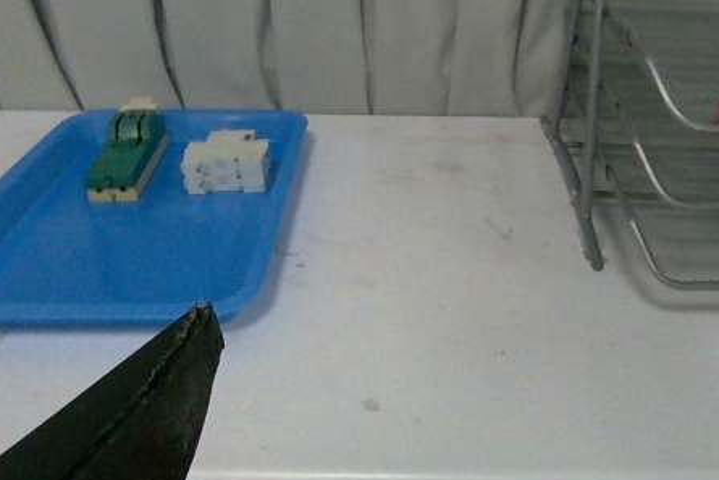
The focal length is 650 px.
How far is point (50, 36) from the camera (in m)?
0.716
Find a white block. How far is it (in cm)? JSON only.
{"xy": [227, 164], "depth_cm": 60.7}
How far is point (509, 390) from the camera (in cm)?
41.9
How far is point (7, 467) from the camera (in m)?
0.066
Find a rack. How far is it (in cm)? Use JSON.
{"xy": [593, 104], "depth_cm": 54.9}
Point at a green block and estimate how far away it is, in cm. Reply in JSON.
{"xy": [126, 155], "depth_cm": 62.2}
